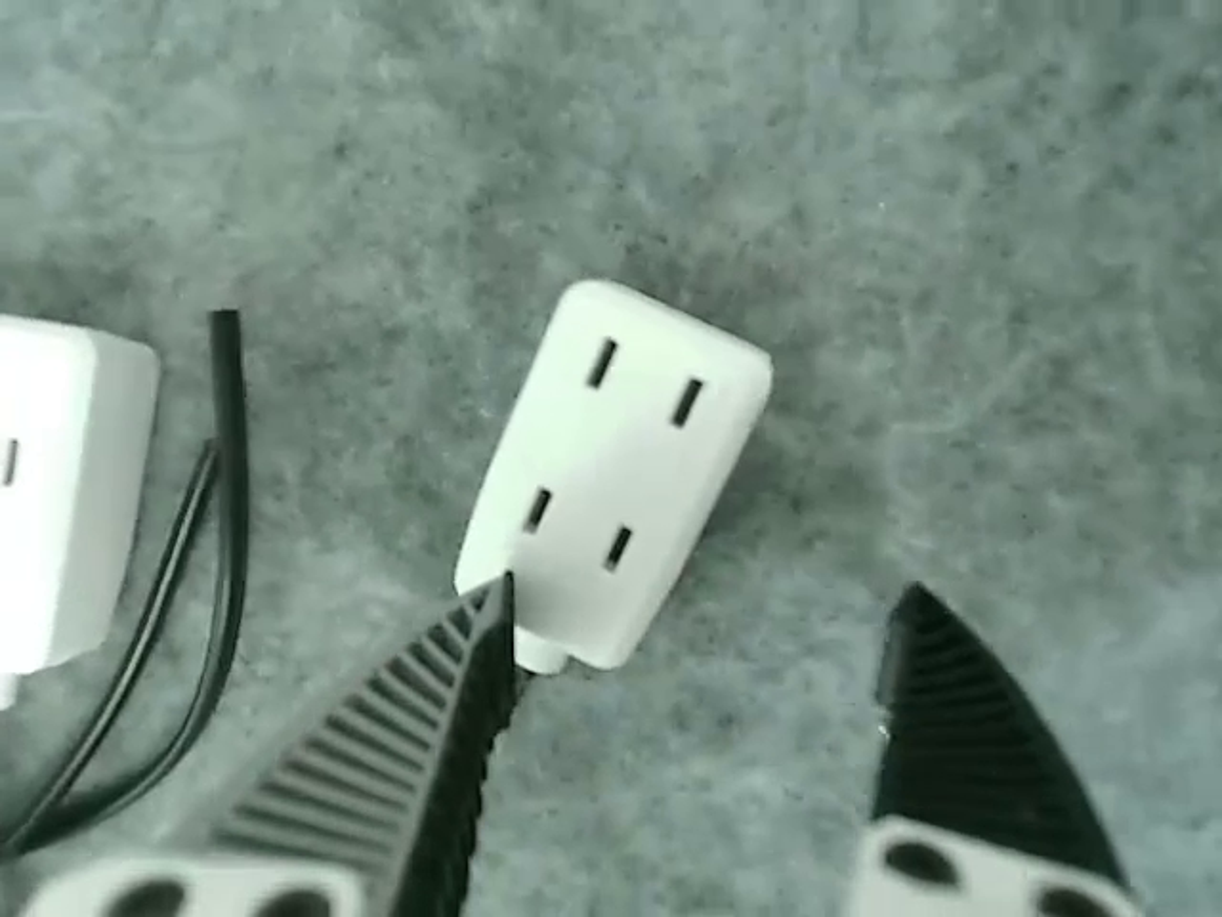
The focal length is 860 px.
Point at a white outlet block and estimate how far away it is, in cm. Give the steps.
Pixel: (617, 469)
Opposite edges: (499, 442), (699, 534)
Size in pixels = √((699 - 499)² + (534 - 442)²) = 220 px
True size ≈ 3.0 cm
Depth = focal length × true size / size in pixels = 860 × 3.0 / 220 = 11.7 cm
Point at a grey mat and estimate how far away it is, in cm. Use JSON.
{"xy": [995, 232], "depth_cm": 12.9}
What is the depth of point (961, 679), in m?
0.101
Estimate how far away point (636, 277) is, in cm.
13.2
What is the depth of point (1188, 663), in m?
0.132
